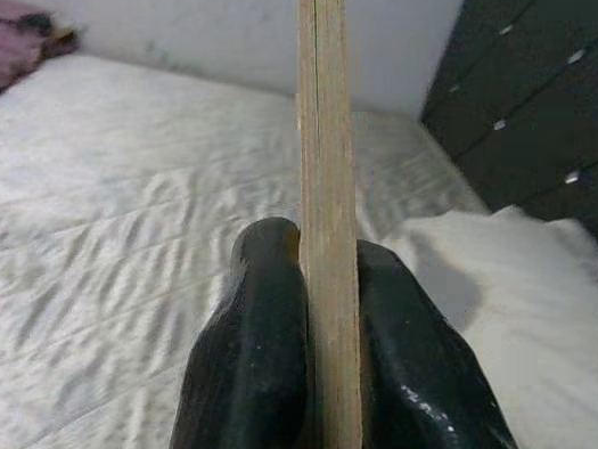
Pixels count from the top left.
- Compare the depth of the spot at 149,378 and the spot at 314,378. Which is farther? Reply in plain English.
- It would be the spot at 149,378.
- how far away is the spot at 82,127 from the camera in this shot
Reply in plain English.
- Roughly 94.6 cm from the viewpoint.
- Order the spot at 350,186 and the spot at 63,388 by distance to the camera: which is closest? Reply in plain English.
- The spot at 350,186, it seems.
